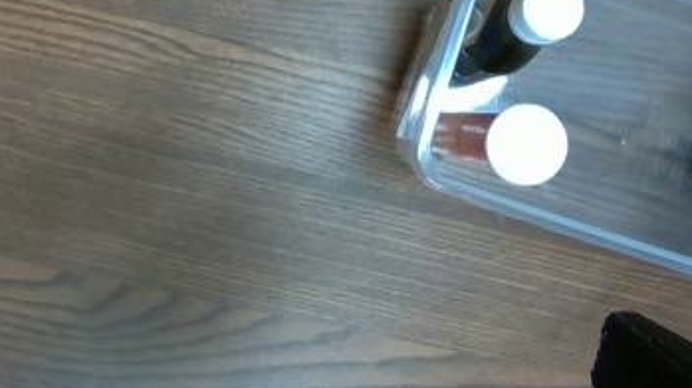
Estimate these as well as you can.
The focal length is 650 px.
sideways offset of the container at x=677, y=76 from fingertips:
0.26 m right
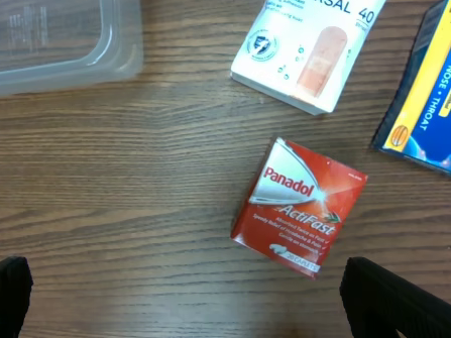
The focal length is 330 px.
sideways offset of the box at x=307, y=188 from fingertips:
0.09 m right
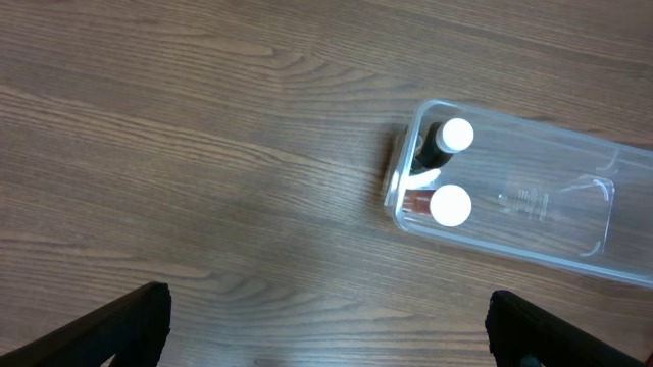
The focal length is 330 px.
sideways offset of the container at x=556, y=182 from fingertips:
0.30 m right
